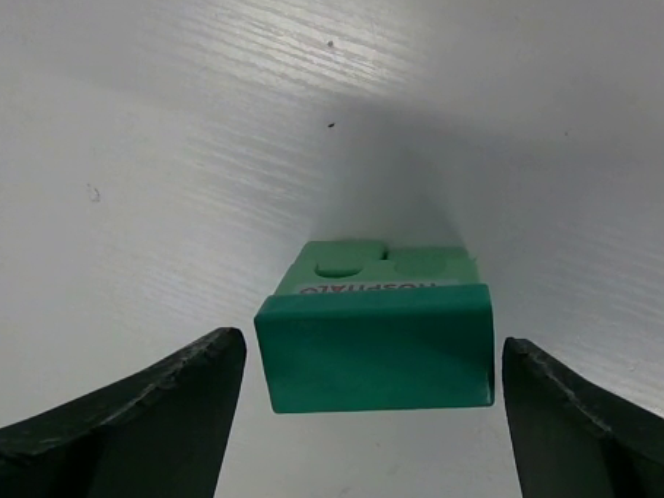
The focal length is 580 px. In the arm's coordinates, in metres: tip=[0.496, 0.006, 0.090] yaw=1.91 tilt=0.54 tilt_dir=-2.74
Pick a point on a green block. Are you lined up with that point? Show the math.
Green block: at (371, 342)
Going straight down, the gripper lands at: (369, 345)
Gap right in the image ≈ 0.001 m
Gap up in the image ≈ 0.004 m
Image right, in the arm's axes = (cos(yaw), sin(yaw)) = (cos(1.91), sin(1.91)) = (-0.333, 0.943)
Image up, in the arm's axes = (-sin(yaw), cos(yaw)) = (-0.943, -0.333)
Move = gap right × image right + gap up × image up = 0.001 × (-0.333, 0.943) + 0.004 × (-0.943, -0.333) = (-0.004, 0.000) m
Target = tip + move = (0.496, 0.006) + (-0.004, 0.000) = (0.492, 0.006) m
Distance to move = √((-0.004)² + 0.000²) = 0.004 m
Lined up (within 0.02 m)? 0.004 < 0.02, so yes
